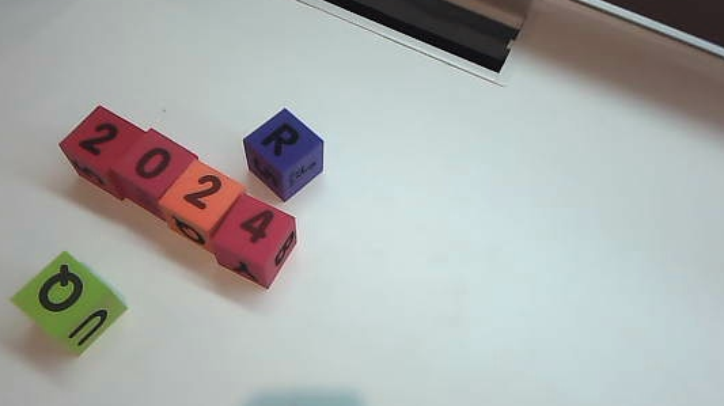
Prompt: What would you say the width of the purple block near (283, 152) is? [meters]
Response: Roughly 0.067 m.

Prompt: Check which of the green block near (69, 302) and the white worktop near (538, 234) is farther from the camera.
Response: The white worktop.

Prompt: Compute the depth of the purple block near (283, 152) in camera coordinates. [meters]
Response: Roughly 0.536 m.

